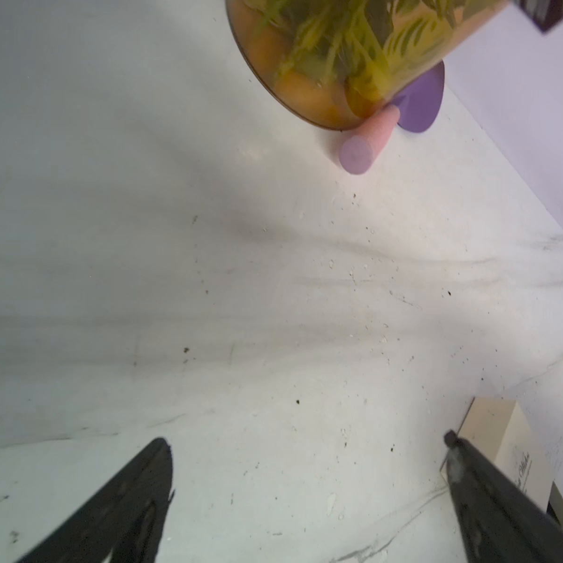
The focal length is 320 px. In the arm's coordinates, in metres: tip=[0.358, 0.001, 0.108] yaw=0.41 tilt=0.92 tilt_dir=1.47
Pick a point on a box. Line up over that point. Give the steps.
Box: pixel (494, 429)
Where the gripper would land: (221, 424)
Error right in the image ≈ 0.215 m
Error up in the image ≈ -0.014 m
Image right, in the arm's axes = (cos(yaw), sin(yaw)) = (cos(0.41), sin(0.41)) = (0.917, 0.399)
Image up, in the arm's axes = (-sin(yaw), cos(yaw)) = (-0.399, 0.917)
Move = error right × image right + error up × image up = 0.215 × (0.917, 0.399) + (-0.014) × (-0.399, 0.917) = (0.203, 0.073) m
Goal = tip + move = (0.358, 0.001) + (0.203, 0.073) = (0.561, 0.074) m
Distance to move = √(0.203² + 0.073²) = 0.216 m
Already lined up (within 0.02 m)? 0.216 ≥ 0.02, so no
